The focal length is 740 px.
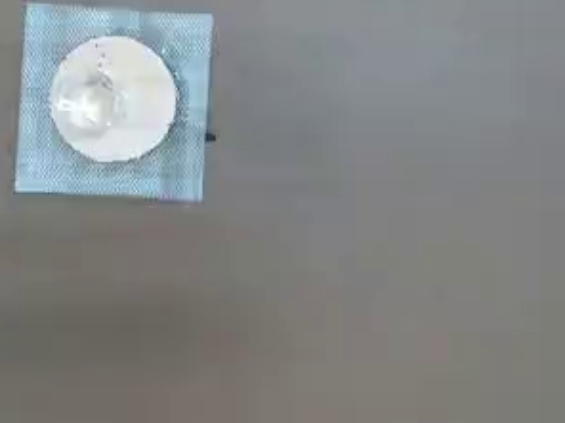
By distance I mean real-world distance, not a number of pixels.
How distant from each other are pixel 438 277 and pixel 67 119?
33.7 cm

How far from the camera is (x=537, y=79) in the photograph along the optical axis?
62.1 centimetres

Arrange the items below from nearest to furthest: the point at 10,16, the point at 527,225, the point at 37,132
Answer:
the point at 37,132 < the point at 10,16 < the point at 527,225

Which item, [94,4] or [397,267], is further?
[397,267]

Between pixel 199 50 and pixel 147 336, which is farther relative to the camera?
pixel 147 336

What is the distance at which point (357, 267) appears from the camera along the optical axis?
0.635 metres

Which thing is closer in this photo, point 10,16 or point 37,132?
point 37,132

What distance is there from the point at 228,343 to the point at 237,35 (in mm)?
262

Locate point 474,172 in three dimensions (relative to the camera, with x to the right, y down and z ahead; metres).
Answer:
(0.159, -0.033, 0.628)

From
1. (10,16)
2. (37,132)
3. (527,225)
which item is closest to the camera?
(37,132)

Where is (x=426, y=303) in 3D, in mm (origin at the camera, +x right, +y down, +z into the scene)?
(121, 78, 641)

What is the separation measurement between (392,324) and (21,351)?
0.320 meters

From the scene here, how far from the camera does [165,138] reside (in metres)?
0.493

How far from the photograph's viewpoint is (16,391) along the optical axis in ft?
2.086

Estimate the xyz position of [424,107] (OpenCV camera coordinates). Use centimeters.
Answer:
(11.7, -8.7, 62.0)

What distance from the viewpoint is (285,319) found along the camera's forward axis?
638mm

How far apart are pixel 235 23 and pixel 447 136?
0.200 meters

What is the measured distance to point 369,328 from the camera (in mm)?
642

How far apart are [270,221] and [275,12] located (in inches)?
6.88

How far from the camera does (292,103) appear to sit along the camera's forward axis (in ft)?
2.017

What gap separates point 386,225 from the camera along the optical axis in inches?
24.84

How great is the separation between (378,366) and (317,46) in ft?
0.911

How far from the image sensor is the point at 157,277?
0.629 metres
